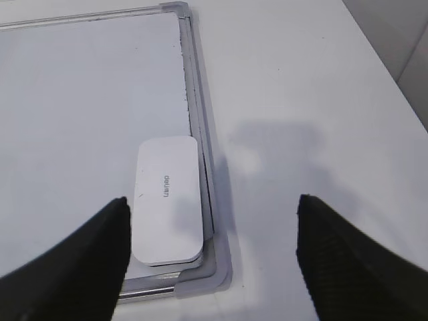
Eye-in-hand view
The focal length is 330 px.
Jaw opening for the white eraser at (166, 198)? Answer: 2.4 inches
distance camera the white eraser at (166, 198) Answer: 11.7 inches
